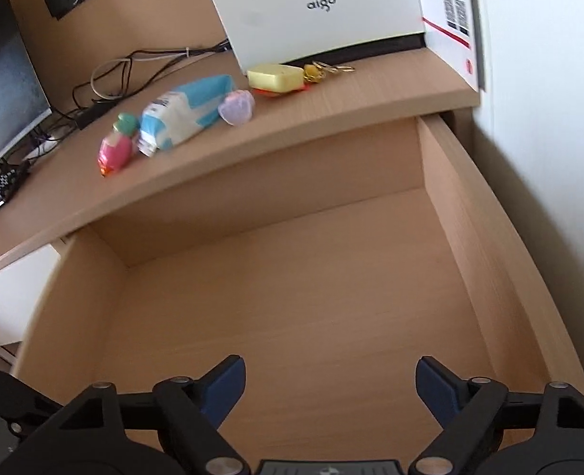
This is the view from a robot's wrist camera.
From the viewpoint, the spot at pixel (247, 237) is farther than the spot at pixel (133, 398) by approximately 30.8 centimeters.
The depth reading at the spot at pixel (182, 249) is 40.5 centimeters.
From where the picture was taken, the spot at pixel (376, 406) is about 22.2 centimeters away.
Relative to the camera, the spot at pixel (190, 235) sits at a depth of 38.7 centimeters.
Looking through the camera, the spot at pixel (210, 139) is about 31.4 centimeters away.
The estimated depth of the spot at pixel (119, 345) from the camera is 35.0 centimeters.
